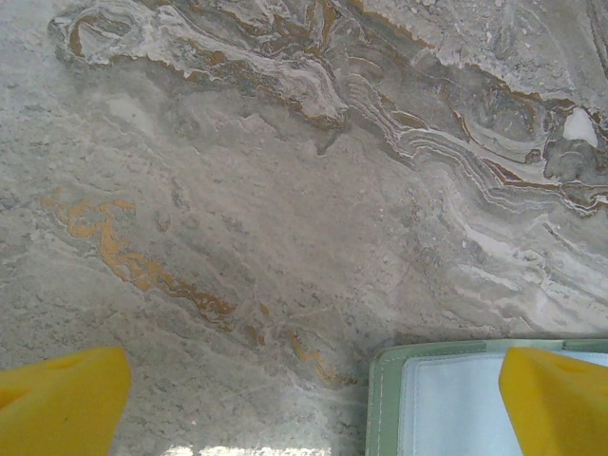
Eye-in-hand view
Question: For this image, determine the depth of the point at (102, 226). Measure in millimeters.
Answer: 123

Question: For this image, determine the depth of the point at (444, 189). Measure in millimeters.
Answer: 158

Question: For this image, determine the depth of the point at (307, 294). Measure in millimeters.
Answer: 140

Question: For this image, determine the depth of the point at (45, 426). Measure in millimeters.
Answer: 66

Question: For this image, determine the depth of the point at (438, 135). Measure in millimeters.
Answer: 159

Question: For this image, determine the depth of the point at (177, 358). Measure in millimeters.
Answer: 126

